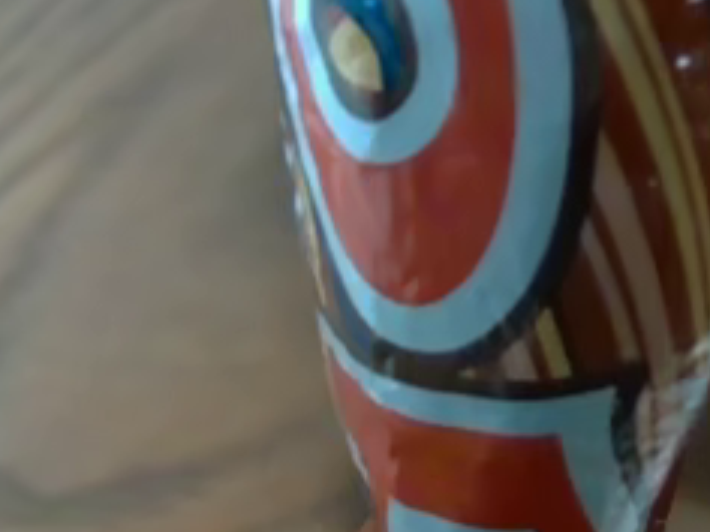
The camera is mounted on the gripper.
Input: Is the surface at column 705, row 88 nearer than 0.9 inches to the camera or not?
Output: No.
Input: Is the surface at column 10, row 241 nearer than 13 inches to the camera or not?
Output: Yes.
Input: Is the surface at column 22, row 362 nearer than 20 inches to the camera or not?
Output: Yes.
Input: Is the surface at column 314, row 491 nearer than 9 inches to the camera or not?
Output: Yes.
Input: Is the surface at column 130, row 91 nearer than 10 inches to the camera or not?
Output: Yes.
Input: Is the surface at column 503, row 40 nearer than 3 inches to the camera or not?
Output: Yes.
